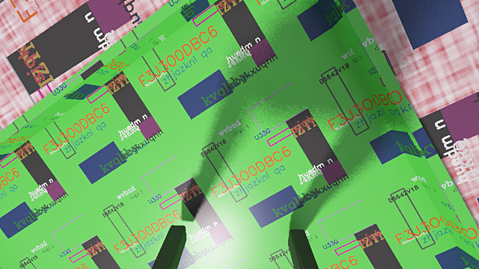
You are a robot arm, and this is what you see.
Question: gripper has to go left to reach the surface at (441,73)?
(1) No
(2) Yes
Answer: 1

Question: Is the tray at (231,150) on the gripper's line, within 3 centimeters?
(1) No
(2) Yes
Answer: 1

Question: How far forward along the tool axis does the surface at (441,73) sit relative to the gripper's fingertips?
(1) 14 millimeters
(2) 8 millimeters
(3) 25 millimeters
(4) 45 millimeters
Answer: 3

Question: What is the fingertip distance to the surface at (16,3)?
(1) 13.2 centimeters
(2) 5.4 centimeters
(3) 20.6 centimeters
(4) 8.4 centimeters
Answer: 3

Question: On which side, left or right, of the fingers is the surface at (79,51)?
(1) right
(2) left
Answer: 2

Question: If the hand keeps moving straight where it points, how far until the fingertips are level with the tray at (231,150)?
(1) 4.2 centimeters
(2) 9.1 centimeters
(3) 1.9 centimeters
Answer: 3

